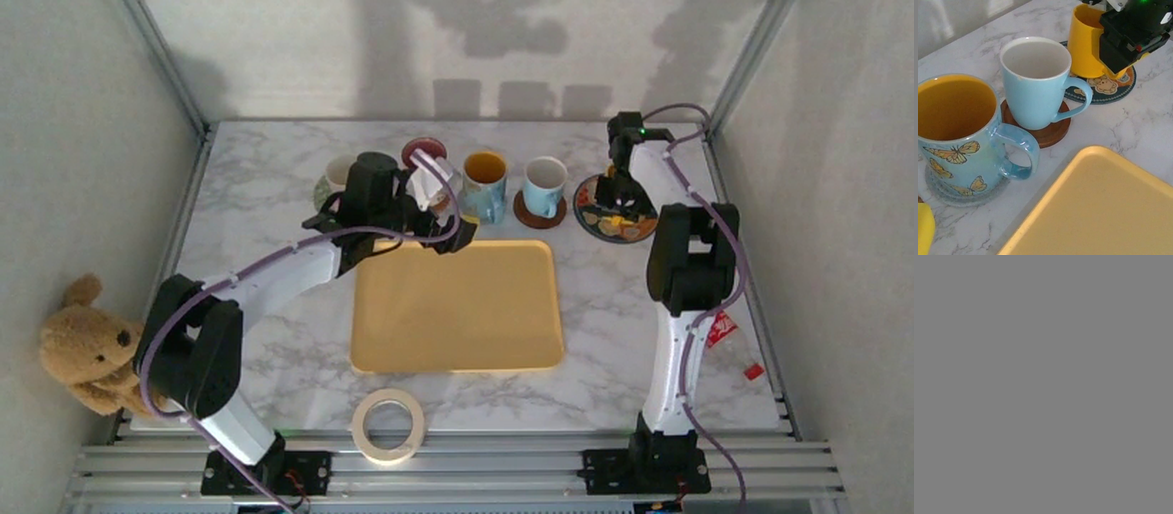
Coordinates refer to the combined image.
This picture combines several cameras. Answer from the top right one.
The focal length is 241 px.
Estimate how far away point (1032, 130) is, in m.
0.35
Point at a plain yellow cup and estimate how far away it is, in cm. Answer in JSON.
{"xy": [1084, 41], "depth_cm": 36.2}
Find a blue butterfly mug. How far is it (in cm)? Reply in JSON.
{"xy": [955, 132], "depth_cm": 28.5}
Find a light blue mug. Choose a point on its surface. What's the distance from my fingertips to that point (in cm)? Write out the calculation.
Where the fingertips would meet: pixel (1054, 217), depth ≈ 9.5 cm
Light blue mug: pixel (1037, 82), depth ≈ 25.7 cm
Ahead = object depth - fingertip depth = 25.7 - 9.5 = 16.2 cm
Right of the fingertips ≈ -1.6 cm
Down from the fingertips ≈ -9.4 cm
Total distance = √(ahead² + right² + down²) = √(16.2² + (-1.6)² + (-9.4)²) = 18.8 cm
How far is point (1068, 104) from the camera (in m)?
0.40
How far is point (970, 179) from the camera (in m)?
0.25
